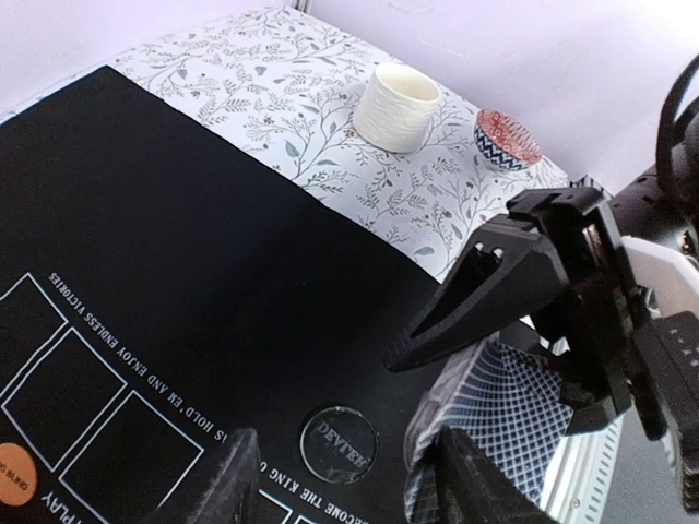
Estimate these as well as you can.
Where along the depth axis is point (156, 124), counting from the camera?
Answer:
Maybe 15.3 inches.
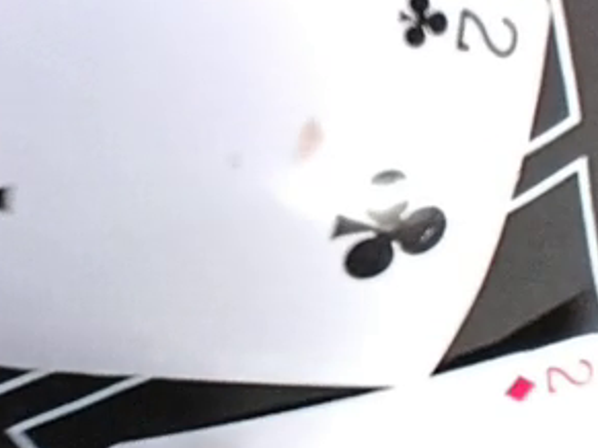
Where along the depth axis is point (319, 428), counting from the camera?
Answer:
Maybe 4.2 inches.
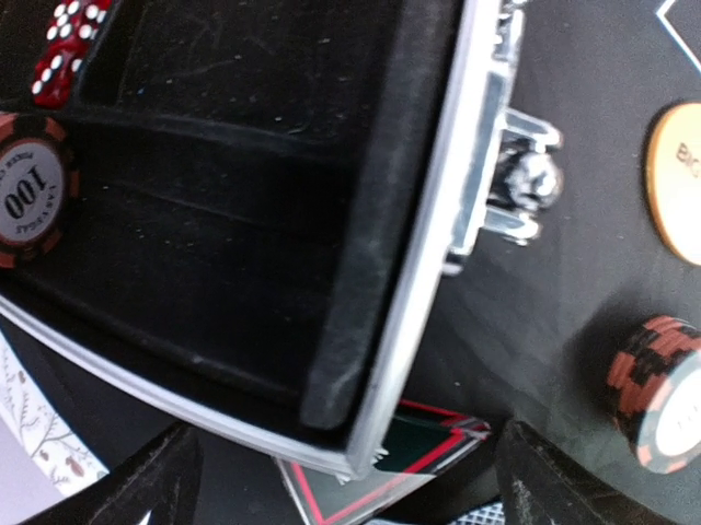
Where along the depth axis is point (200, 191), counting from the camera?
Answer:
Maybe 3.1 inches.
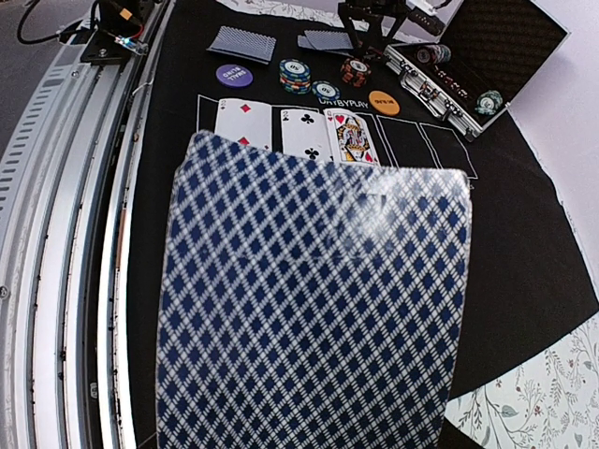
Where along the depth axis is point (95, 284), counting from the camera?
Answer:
Maybe 9.1 inches.
